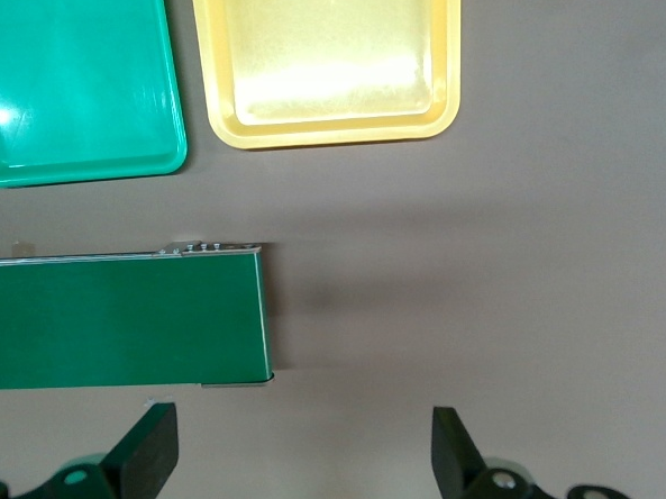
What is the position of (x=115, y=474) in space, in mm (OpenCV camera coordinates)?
(-57, 59, 112)

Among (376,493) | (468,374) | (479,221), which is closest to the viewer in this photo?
(479,221)

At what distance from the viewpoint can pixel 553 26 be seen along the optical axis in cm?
45.6

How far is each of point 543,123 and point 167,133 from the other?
420 mm

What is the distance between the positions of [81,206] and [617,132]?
2.051 feet

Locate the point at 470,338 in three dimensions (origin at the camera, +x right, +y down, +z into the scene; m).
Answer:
(0.173, 0.113, 0.544)

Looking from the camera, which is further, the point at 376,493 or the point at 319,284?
the point at 376,493

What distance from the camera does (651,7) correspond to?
1.473 ft

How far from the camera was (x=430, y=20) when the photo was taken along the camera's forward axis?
0.46 m

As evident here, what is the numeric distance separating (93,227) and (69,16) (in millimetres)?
231

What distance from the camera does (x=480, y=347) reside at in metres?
0.55

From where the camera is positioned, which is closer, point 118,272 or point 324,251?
point 118,272

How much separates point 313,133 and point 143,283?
245 millimetres

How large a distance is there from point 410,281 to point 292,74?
0.896 feet

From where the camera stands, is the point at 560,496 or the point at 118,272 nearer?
the point at 118,272

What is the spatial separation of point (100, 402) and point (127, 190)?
11.74 inches

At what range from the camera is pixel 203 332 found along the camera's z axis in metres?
0.48

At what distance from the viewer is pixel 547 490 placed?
595 mm

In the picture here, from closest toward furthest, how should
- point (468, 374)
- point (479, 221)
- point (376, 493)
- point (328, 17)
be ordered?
point (328, 17), point (479, 221), point (468, 374), point (376, 493)

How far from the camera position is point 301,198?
1.673ft

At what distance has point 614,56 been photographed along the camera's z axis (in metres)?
0.46

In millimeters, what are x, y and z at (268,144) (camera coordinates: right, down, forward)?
(-69, -113, 473)

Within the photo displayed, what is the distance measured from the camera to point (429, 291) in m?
0.53
